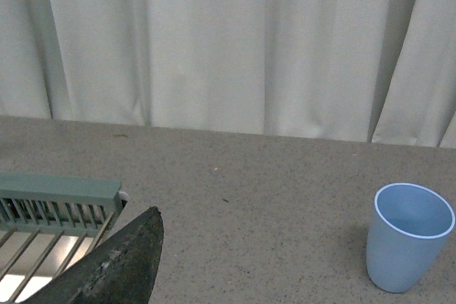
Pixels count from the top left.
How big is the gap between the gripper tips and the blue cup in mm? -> about 349 millimetres
